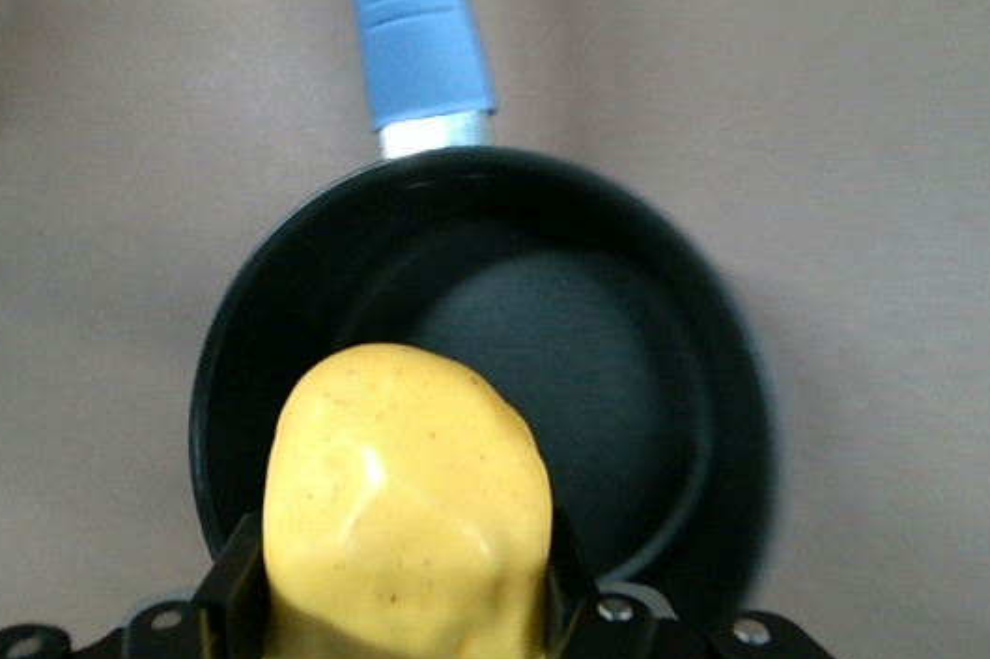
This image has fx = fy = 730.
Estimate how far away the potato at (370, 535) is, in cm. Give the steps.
Actual span ≈ 5.1 cm
Edges: (264, 535), (550, 535)
Span in the image = 550 − 264 = 286 px
Depth = focal length × actual span / span in the image = 730 × 5.1 / 286 = 13.0 cm
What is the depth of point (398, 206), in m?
0.242
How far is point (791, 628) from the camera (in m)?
0.107
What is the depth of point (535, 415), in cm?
27.8
